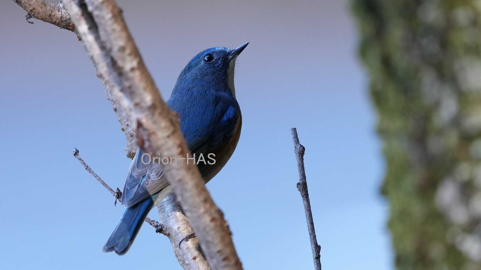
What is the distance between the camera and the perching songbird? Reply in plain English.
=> About 33.9 centimetres.
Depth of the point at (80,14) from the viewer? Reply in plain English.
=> 19.0 centimetres or so.
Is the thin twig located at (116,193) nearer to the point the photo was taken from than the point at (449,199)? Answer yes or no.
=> no
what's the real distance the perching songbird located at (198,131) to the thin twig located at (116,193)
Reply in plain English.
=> My estimate is 5.5 centimetres.
